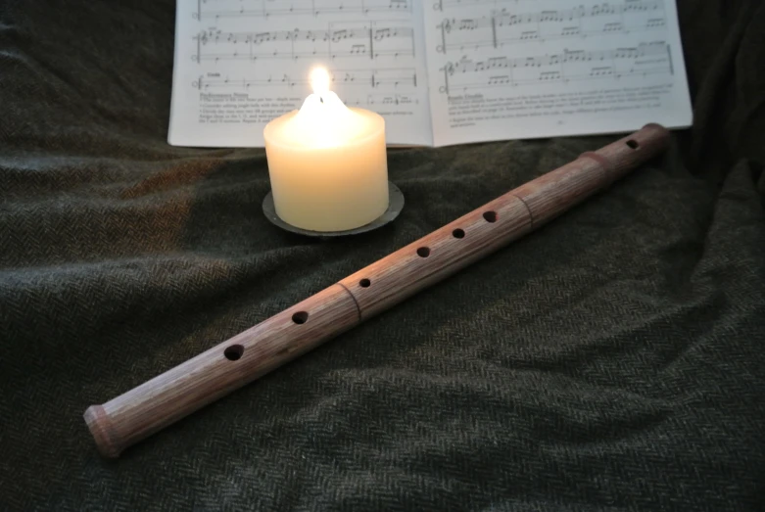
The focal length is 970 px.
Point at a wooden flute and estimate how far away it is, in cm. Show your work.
Position in the image: (362, 296)
Edges: (96, 437), (668, 135)
Size in pixels = √((668 − 96)² + (437 − 135)²) = 647 px
Actual size ≈ 35.0 cm
Depth = focal length × actual size ÷ size in pixels = 970 × 35.0 ÷ 647 = 52.5 cm
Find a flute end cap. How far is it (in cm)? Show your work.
Position in the image: (102, 431)
Edges: (91, 405), (113, 457)
Size in pixels = √((113 − 91)² + (457 − 405)²) = 56 px
Actual size ≈ 2.7 cm
Depth = focal length × actual size ÷ size in pixels = 970 × 2.7 ÷ 56 = 46.8 cm
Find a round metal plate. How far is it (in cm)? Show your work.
Position in the image: (328, 234)
Edges: (265, 217), (403, 209)
Size in pixels = √((403 − 265)² + (217 − 209)²) = 138 px
Actual size ≈ 8.6 cm
Depth = focal length × actual size ÷ size in pixels = 970 × 8.6 ÷ 138 = 60.4 cm
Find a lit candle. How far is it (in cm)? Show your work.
Position in the image: (328, 162)
Edges: (312, 71), (338, 230)
Size in pixels = √((338 − 312)² + (230 − 71)²) = 161 px
Actual size ≈ 9.4 cm
Depth = focal length × actual size ÷ size in pixels = 970 × 9.4 ÷ 161 = 56.6 cm
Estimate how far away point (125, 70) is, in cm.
70.1
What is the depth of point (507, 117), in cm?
70.7
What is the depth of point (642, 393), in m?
0.486
